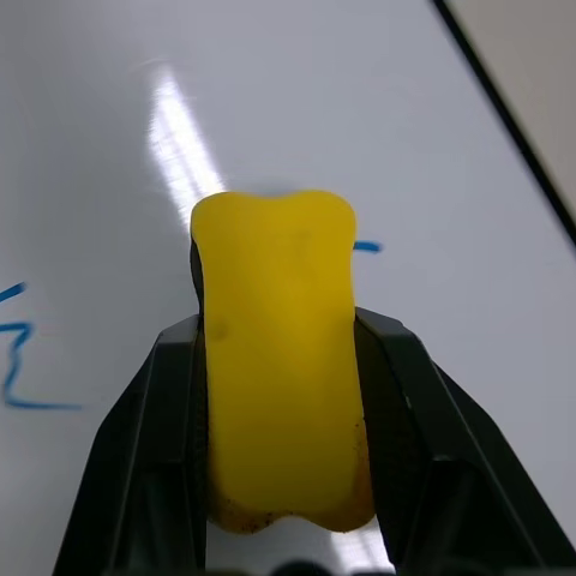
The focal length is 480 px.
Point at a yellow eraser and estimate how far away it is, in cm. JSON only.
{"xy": [287, 432], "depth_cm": 7.9}
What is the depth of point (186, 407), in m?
0.067
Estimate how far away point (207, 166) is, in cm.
12.2
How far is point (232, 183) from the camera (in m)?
0.122
